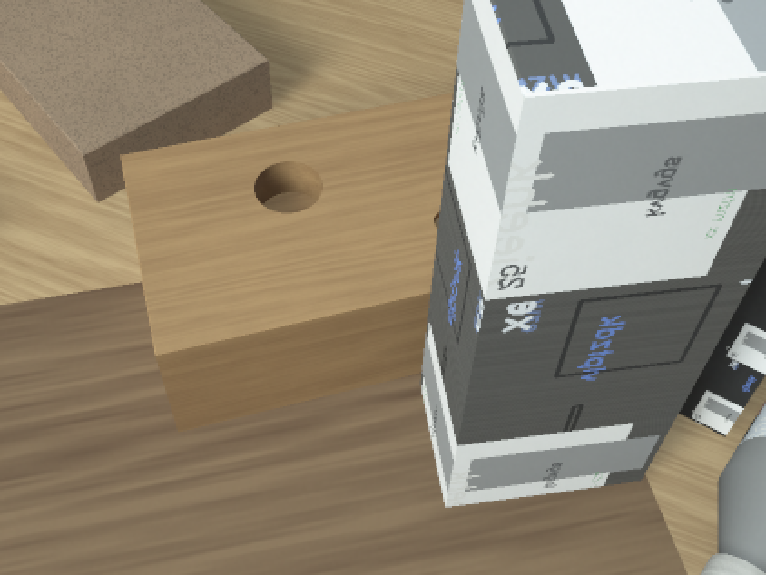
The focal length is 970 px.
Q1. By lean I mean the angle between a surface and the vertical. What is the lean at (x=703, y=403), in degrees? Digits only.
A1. 0

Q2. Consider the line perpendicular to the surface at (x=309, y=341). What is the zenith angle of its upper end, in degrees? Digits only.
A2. 90

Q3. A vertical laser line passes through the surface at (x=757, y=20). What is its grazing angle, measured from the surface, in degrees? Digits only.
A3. 90

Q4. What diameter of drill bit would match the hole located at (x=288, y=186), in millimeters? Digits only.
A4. 32

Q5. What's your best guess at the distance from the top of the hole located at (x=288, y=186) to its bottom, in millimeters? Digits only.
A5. 22

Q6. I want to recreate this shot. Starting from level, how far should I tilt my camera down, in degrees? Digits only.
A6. 55

